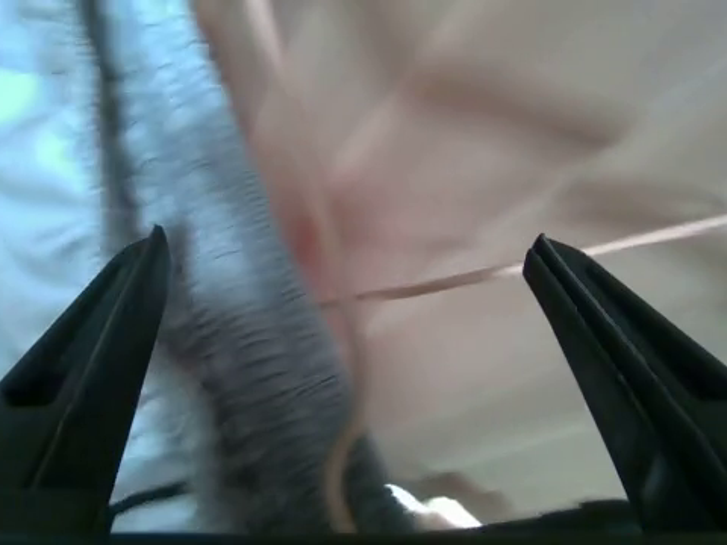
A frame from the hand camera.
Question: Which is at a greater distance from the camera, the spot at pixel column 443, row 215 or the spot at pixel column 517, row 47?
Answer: spot at pixel column 443, row 215

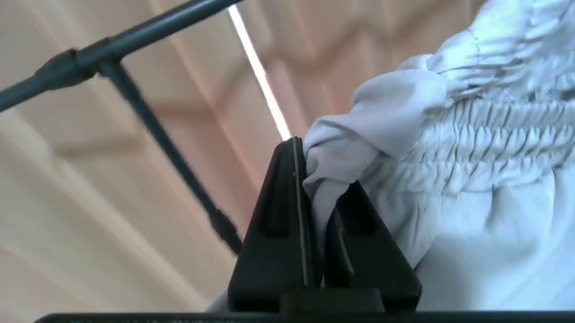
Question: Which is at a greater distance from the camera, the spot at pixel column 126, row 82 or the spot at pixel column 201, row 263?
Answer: spot at pixel column 201, row 263

